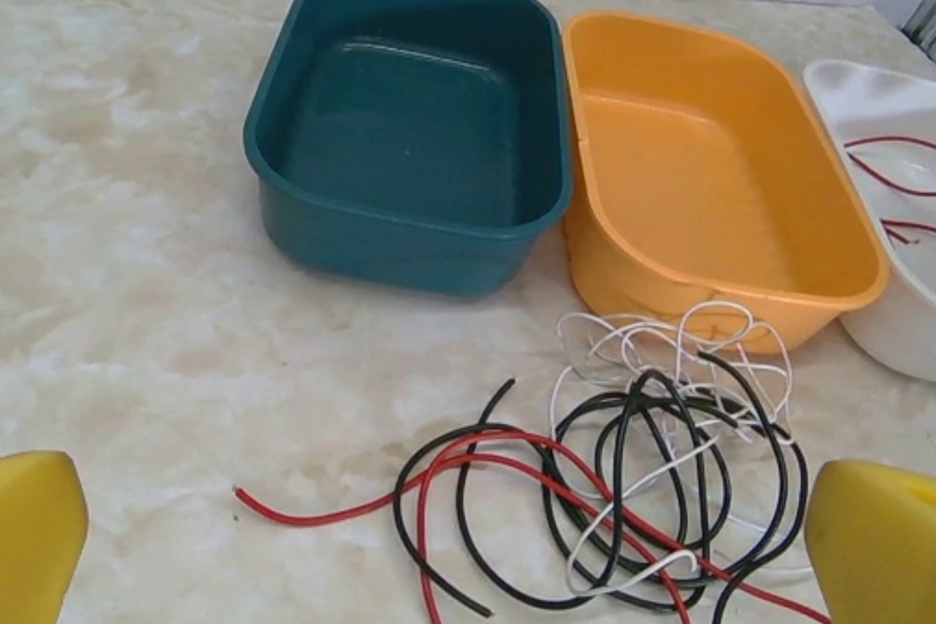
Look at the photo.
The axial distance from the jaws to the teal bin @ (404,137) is 37.4 centimetres.
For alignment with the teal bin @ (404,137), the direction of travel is left.
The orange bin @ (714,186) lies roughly 44.3 centimetres from the fingertips.
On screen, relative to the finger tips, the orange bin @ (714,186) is higher.
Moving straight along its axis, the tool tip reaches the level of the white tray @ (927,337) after 24.6 centimetres.
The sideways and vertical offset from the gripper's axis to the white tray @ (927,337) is 25.2 centimetres right and 14.5 centimetres down.
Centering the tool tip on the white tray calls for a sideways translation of 25.2 centimetres right.
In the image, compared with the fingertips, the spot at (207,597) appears lower.
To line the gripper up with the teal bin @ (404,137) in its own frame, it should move 2.6 centimetres left and 8.0 centimetres down.
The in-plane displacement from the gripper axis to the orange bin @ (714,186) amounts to 18.2 centimetres right and 11.8 centimetres down.
